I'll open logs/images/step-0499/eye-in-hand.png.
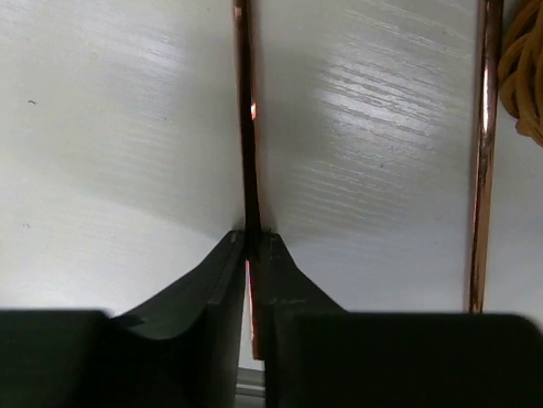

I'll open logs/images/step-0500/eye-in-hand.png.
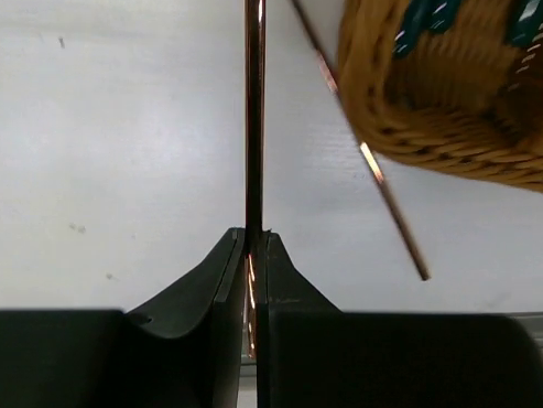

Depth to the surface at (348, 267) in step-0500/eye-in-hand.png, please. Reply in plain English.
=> 29.6 centimeters from the camera.
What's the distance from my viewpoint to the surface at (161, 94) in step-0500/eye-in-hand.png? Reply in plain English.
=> 21.9 centimeters.
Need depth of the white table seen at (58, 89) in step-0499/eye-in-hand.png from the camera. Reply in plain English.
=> It's 11.0 centimeters away.
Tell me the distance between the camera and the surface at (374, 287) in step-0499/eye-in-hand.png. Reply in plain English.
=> Estimated at 17.1 centimeters.
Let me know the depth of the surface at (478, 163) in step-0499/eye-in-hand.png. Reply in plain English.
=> It's 12.8 centimeters away.
